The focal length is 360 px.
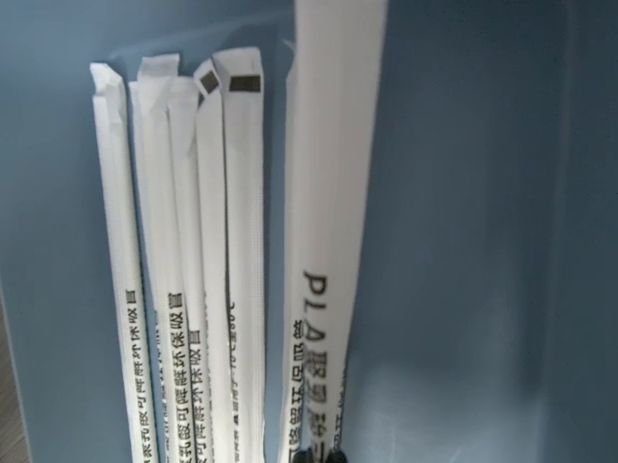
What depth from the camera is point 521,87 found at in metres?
0.09

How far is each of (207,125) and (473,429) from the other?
0.12 m

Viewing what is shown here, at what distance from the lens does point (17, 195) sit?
0.14 metres

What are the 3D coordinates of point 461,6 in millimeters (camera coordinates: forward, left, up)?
(95, -40, 54)

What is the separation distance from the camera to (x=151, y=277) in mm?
147

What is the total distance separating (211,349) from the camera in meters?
0.14

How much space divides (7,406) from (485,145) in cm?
30.1

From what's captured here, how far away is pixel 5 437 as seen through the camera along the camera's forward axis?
240 mm

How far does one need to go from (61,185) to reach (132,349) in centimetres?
6.5

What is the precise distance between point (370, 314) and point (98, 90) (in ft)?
0.41

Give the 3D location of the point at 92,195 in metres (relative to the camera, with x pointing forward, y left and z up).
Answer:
(0.151, 0.085, 0.012)

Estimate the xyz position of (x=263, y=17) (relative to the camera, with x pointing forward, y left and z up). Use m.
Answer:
(0.116, 0.013, 0.060)

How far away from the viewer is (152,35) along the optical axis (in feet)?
0.43

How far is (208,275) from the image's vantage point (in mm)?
134

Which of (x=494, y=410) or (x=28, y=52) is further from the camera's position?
(x=28, y=52)

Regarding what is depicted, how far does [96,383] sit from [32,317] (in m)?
0.04

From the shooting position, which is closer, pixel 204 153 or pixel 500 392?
pixel 500 392

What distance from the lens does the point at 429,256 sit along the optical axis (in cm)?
10.6

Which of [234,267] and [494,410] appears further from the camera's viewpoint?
[234,267]

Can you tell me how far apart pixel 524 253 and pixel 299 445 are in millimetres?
99

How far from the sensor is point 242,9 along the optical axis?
0.12 meters
